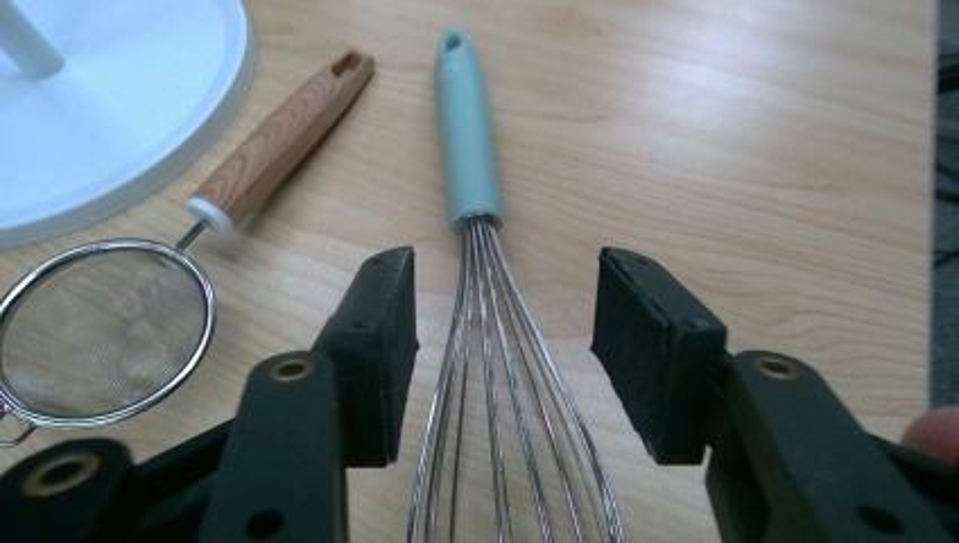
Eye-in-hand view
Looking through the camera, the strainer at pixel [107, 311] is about 20.1cm away.
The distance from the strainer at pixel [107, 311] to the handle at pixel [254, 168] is 8.4cm.
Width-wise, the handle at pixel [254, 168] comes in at 2.1cm.
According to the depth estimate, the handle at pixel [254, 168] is 20.2cm from the camera.
